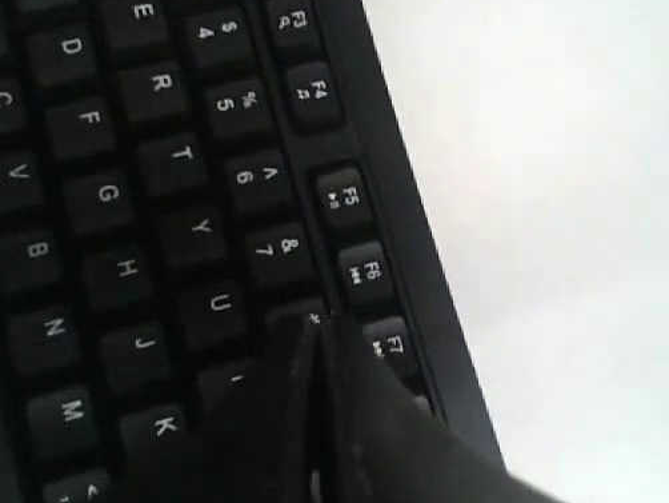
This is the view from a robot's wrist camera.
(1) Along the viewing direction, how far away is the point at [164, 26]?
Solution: 15.6 centimeters.
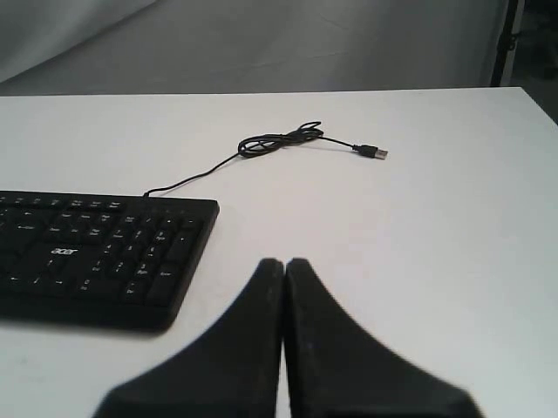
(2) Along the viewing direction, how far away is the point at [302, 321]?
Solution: 8.2 centimeters.
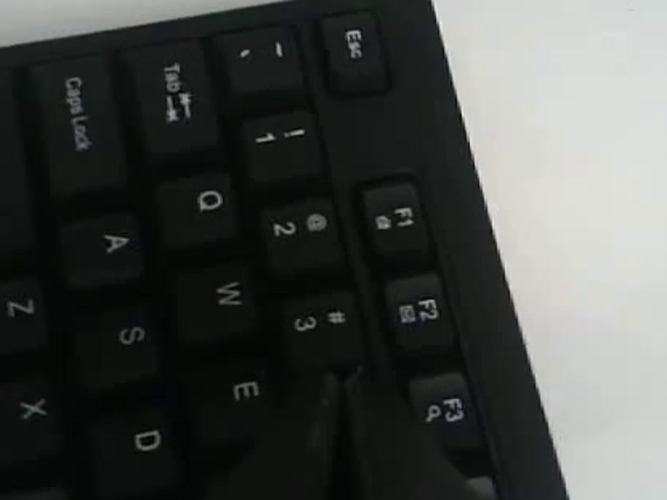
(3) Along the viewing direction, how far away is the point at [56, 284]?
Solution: 14.9 centimeters.
